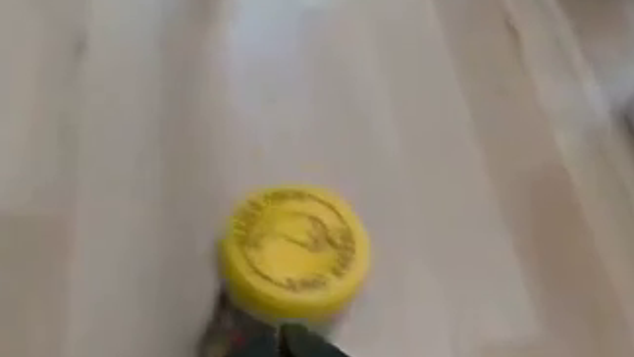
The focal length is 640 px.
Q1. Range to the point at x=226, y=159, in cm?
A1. 35.2

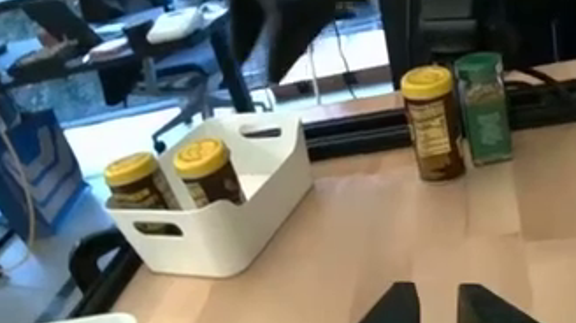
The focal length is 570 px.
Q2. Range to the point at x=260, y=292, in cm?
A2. 50.2

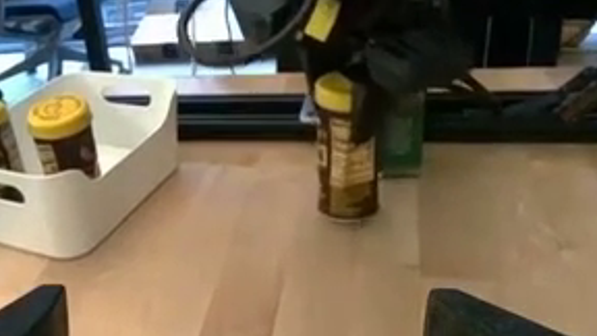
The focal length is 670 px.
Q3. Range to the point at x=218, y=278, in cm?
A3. 48.6

